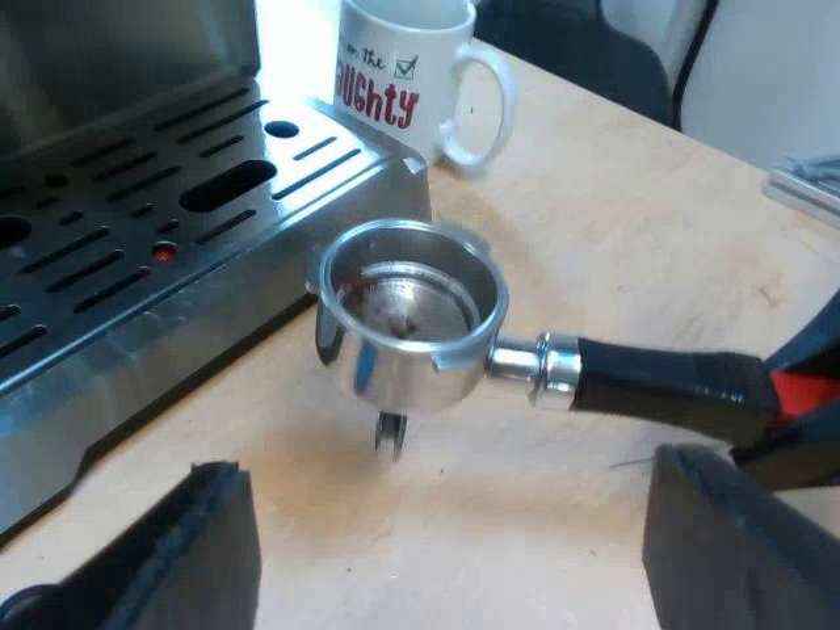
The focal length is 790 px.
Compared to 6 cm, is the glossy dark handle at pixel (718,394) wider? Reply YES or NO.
NO.
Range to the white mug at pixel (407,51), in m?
0.458
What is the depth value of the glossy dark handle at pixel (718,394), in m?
0.269
